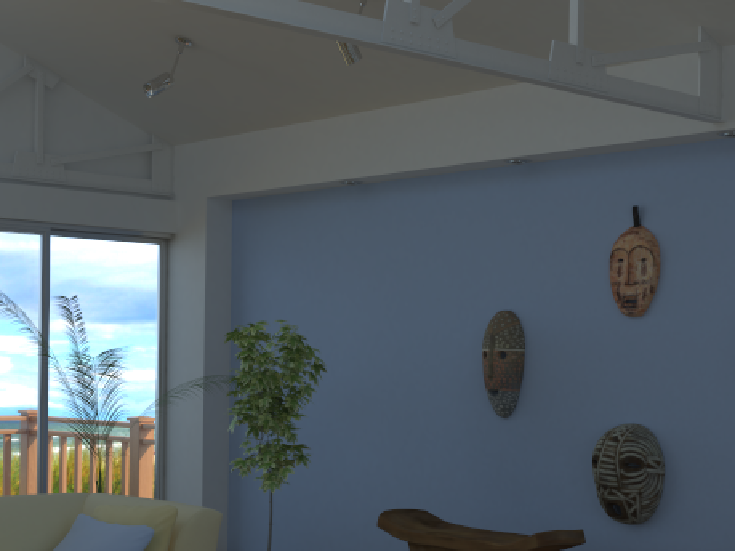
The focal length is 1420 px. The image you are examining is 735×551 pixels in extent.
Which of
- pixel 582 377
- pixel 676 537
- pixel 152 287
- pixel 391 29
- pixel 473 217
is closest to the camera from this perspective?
pixel 391 29

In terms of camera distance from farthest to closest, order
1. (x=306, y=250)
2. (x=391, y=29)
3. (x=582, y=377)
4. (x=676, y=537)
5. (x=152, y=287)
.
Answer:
(x=152, y=287)
(x=306, y=250)
(x=582, y=377)
(x=676, y=537)
(x=391, y=29)

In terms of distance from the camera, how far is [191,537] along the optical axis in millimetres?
5168

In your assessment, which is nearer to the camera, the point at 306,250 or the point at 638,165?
the point at 638,165

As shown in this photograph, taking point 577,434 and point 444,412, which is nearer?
point 577,434

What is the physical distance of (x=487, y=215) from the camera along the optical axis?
286 inches

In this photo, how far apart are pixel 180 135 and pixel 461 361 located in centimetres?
253

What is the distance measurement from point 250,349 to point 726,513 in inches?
89.1

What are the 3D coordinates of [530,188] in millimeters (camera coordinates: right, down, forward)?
(804, -426, 7071)

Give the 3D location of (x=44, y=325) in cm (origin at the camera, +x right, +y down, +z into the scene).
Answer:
(-190, 30, 828)

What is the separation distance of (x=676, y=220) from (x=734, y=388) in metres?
0.81

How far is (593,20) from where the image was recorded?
20.3 ft

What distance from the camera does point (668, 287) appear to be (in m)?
6.44

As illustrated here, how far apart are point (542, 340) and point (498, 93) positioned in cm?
122

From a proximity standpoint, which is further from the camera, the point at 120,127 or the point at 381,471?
the point at 120,127

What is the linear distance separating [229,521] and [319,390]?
117 centimetres

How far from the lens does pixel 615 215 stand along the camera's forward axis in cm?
668

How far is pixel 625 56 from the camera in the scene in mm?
5612

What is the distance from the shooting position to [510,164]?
281 inches

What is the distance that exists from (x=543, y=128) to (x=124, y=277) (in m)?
3.14

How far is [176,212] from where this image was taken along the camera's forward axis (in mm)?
8896

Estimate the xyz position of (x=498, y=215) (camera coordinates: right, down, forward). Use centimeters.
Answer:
(66, -30, 721)

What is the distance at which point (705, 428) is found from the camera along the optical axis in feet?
20.5
